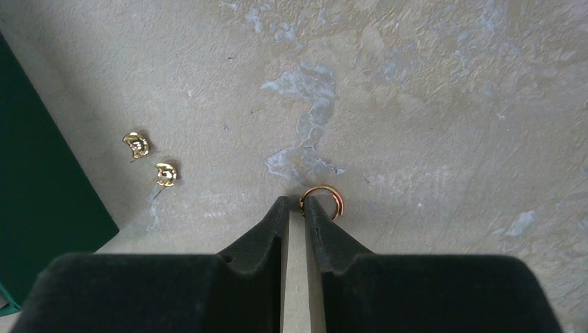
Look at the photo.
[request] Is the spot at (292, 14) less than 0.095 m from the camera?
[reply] no
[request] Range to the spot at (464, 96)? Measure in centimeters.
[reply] 13.1 cm
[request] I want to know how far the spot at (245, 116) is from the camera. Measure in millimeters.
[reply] 141 mm
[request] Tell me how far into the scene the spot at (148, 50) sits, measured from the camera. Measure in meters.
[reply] 0.135 m
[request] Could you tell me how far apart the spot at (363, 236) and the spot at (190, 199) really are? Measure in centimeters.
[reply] 9.2 cm
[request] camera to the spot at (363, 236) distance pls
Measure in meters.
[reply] 0.156 m
